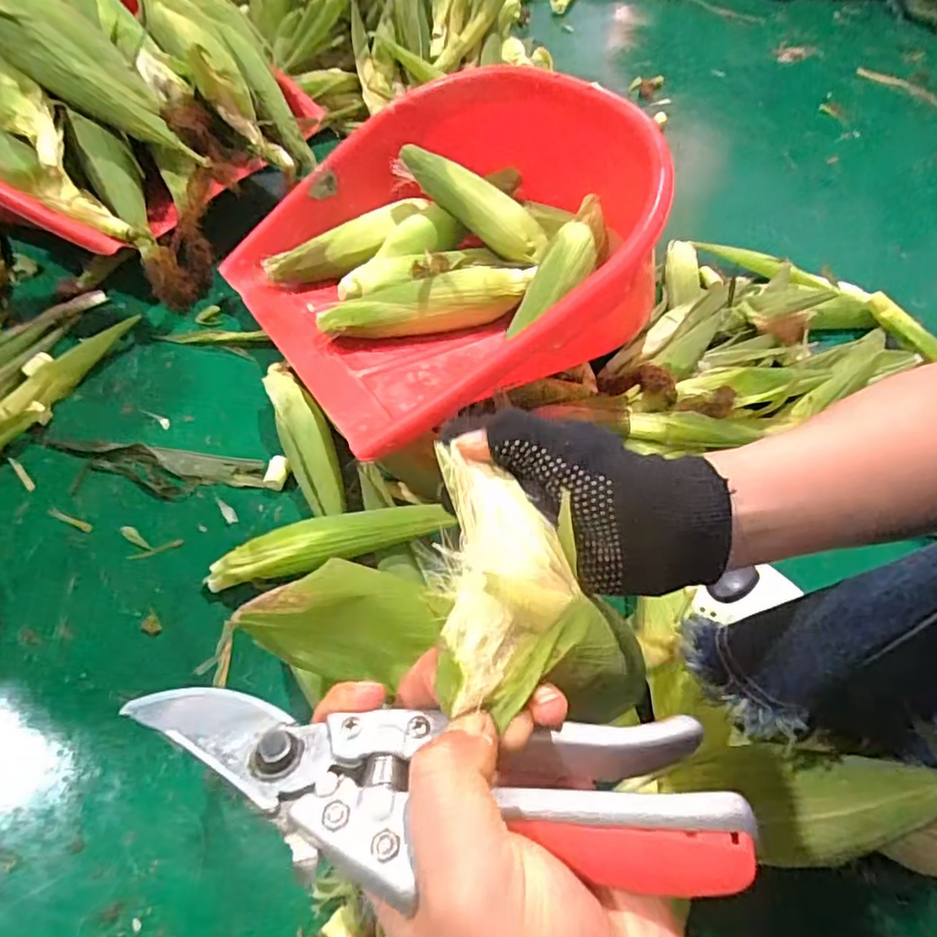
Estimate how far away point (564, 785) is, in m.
0.17
